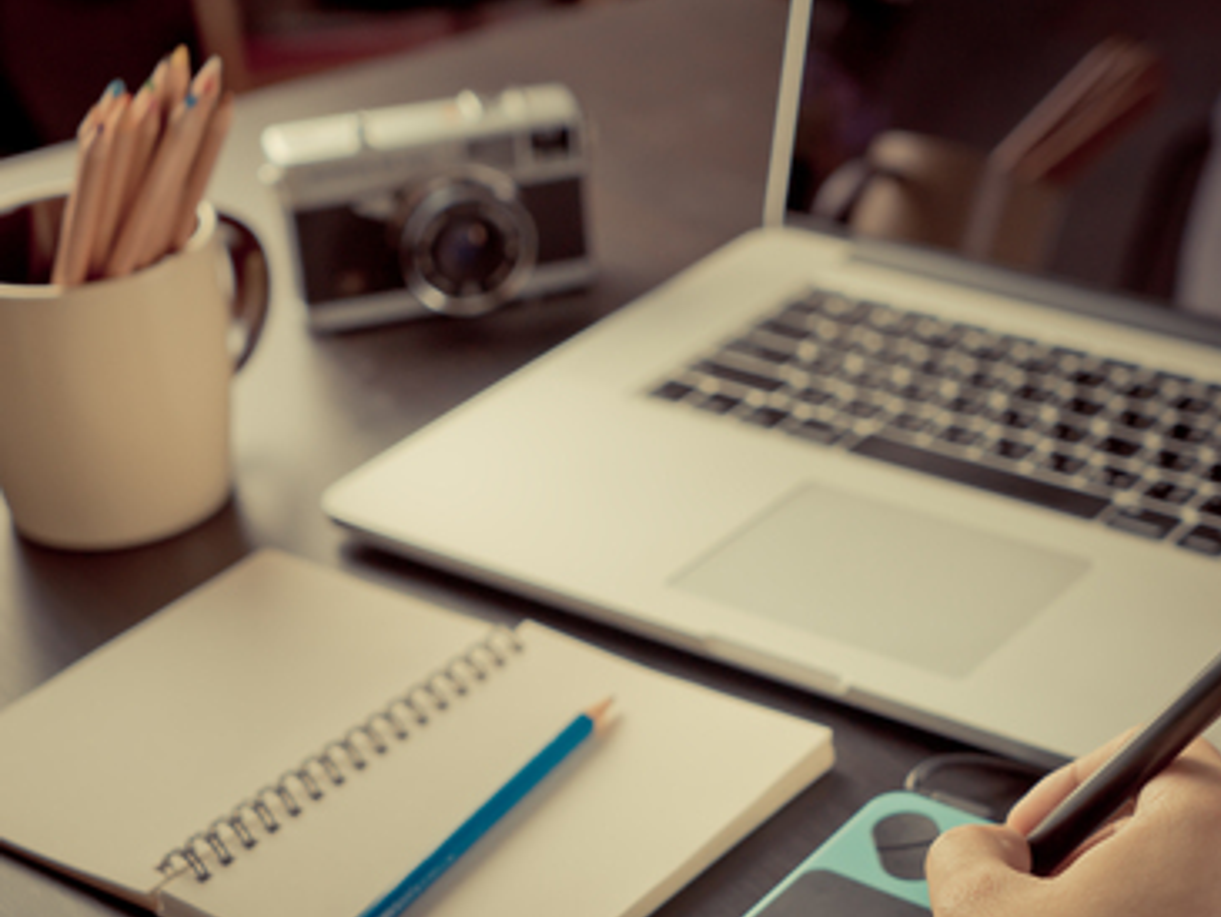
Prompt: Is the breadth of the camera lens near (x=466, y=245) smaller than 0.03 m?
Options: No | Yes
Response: No

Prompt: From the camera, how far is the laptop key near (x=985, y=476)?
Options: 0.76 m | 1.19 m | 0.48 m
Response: 0.76 m

